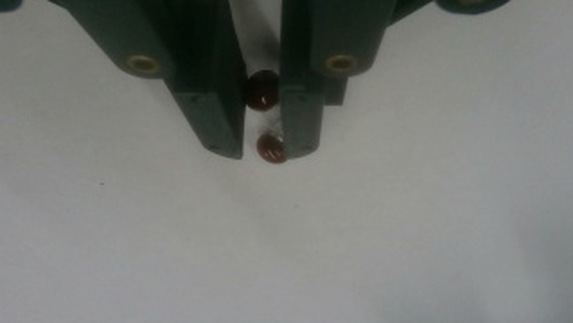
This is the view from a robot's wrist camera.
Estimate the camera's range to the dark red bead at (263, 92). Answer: About 92 millimetres.
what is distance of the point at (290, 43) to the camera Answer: About 70 millimetres.
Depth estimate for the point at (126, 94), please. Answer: About 120 millimetres.
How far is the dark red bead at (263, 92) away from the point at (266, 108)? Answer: About 4 millimetres.
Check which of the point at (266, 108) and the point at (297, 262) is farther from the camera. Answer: The point at (297, 262).
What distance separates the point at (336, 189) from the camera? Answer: About 143 millimetres.
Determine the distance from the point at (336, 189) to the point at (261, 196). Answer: About 28 millimetres.
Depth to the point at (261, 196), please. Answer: About 144 millimetres.
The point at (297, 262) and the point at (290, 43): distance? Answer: About 114 millimetres.
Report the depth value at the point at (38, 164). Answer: About 133 millimetres.
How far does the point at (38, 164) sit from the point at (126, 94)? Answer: About 43 millimetres.
